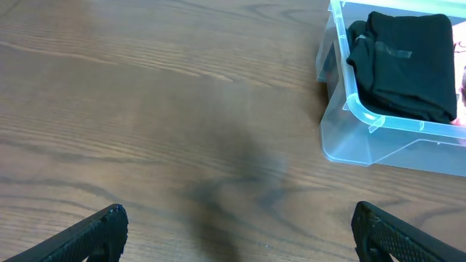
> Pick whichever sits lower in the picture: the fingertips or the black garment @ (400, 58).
In the picture, the fingertips appear lower than the black garment @ (400, 58).
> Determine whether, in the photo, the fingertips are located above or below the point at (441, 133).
In the photo, the fingertips are below the point at (441, 133).
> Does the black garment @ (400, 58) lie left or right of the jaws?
From what I can see, right.
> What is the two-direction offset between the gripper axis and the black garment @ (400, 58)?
Move 0.210 metres right and 0.025 metres up.
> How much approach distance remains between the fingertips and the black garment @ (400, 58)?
The black garment @ (400, 58): 0.236 metres.
